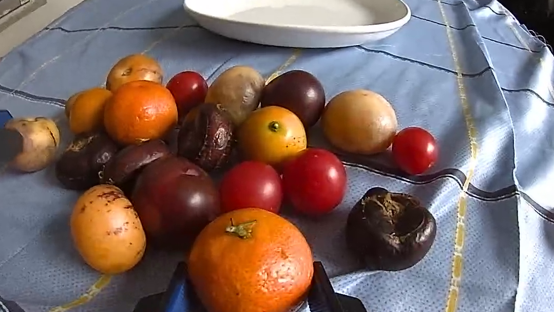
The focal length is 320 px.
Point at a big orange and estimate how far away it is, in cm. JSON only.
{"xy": [250, 260], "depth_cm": 10.3}
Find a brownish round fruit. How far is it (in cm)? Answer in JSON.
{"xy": [105, 225], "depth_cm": 11.6}
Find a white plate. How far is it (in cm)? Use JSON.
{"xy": [302, 10], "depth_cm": 35.0}
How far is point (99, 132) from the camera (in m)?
0.186
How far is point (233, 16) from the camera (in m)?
0.344
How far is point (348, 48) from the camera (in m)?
0.276
